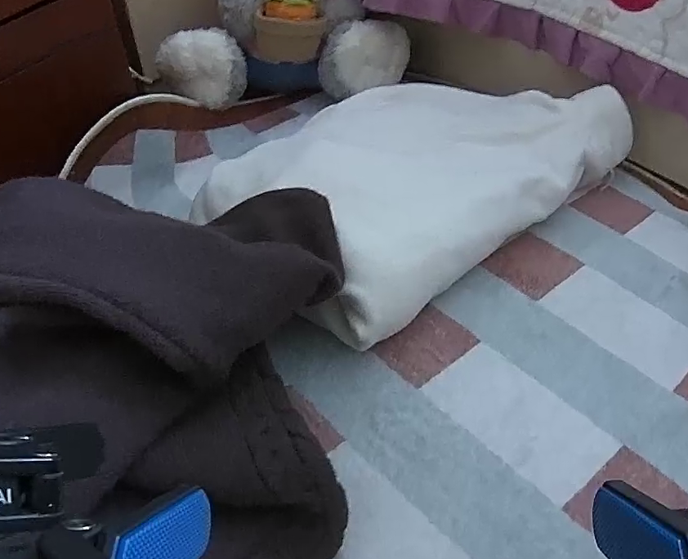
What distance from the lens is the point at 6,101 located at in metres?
0.55

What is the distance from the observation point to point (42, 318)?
30.5cm

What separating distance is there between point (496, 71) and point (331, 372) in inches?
19.40

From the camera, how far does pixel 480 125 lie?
0.58m

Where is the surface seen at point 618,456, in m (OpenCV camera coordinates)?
(0.181, 0.115, 0.346)

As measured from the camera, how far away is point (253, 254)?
1.156ft

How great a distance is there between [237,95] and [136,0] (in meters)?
0.25

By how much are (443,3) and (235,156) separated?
0.33 m

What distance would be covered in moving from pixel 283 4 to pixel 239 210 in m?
0.41

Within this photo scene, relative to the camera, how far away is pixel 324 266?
36.1 centimetres

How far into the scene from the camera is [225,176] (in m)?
0.54

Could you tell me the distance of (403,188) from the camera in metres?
0.48

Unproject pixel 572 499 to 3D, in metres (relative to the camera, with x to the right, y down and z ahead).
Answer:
(0.142, 0.136, 0.330)

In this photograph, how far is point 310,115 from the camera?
0.81m

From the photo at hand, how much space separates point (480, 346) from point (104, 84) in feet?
1.64

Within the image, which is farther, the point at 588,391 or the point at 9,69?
the point at 9,69

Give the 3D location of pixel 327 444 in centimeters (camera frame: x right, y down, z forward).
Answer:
(-1.2, 11.2, 39.1)

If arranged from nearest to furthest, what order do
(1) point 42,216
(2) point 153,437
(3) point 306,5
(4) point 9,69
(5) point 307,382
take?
(2) point 153,437 < (1) point 42,216 < (5) point 307,382 < (4) point 9,69 < (3) point 306,5

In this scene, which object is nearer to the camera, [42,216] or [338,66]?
[42,216]

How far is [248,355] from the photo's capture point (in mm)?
354

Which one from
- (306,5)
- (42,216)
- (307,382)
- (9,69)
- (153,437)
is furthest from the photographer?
(306,5)

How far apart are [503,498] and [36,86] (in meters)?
0.61

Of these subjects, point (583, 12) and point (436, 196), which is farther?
point (583, 12)
